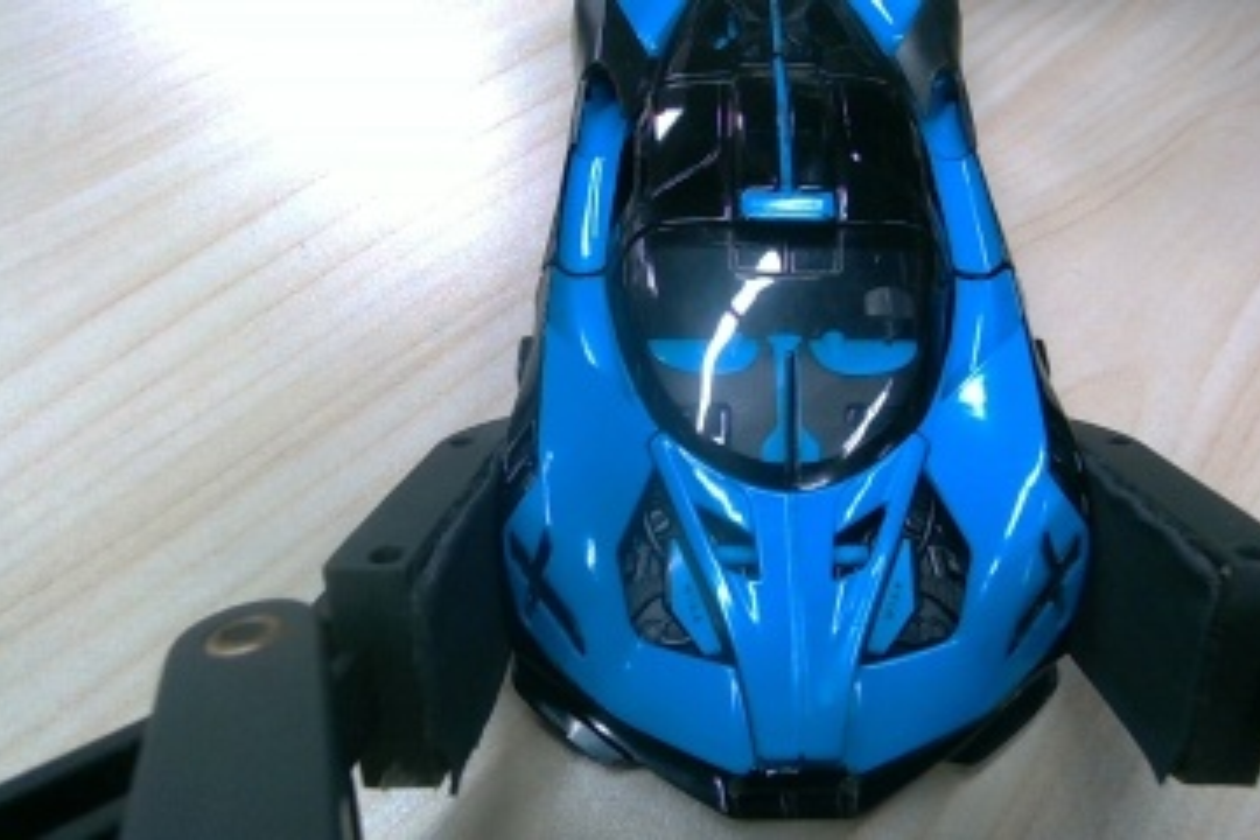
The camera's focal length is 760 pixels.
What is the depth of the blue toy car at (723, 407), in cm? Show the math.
Real span ≈ 6.0 cm
Edge pixels: (519, 407), (1058, 407)
Apparent span = 1058 - 519 = 539 px
Depth = focal length · real span / apparent span = 760 · 6.0 / 539 = 8.5 cm
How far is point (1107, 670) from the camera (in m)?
0.08
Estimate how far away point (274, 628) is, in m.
0.06
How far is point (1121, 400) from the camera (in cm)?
12.1
